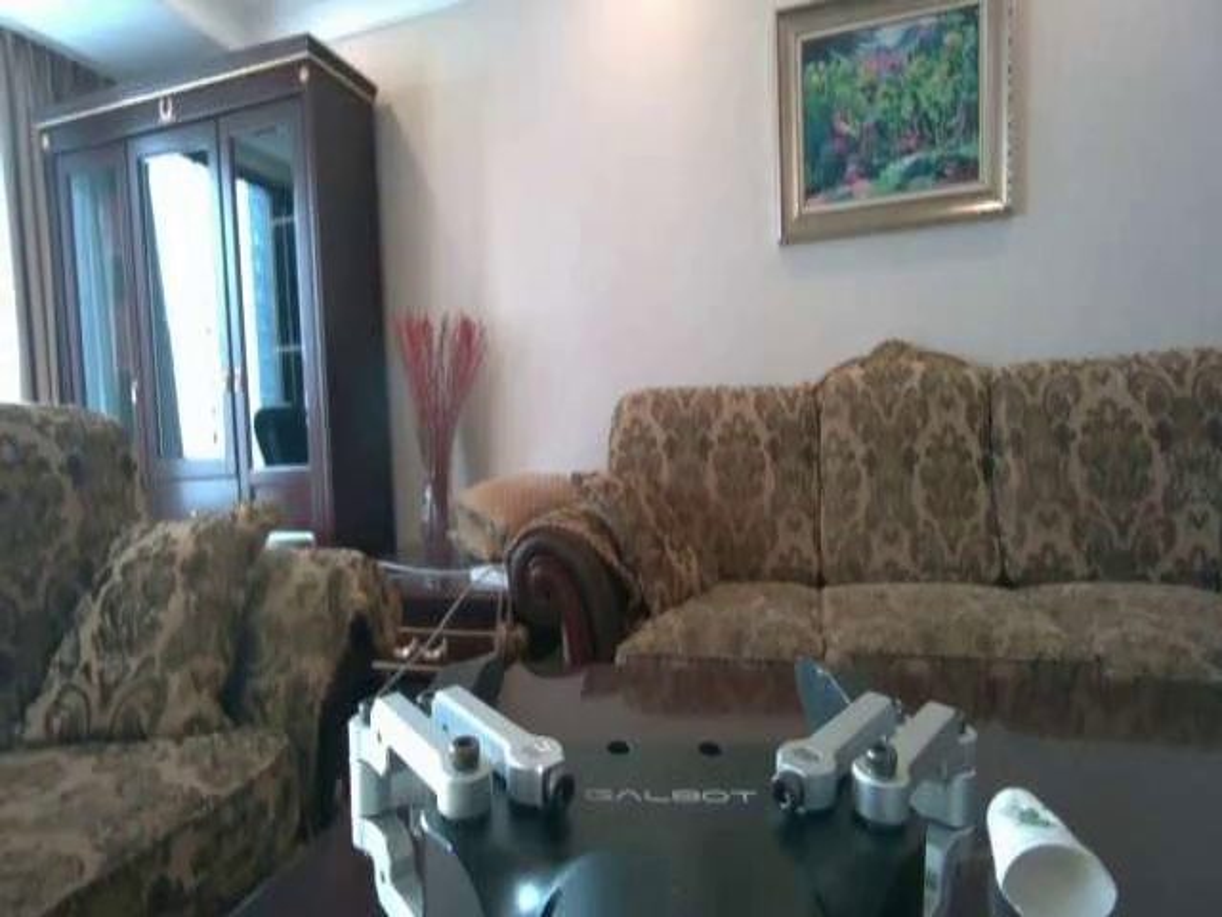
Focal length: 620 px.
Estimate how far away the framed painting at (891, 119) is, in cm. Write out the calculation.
Physical size ≈ 79.0 cm
Opposite edges: (780, 122), (1009, 116)
Apparent size = √((1009 - 780)² + (122 - 116)²) = 229 px
Depth = focal length · physical size / apparent size = 620 · 79.0 / 229 = 213.9 cm
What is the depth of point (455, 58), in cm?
278.8
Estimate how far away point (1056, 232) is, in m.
2.16
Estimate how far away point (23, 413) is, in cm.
136.5
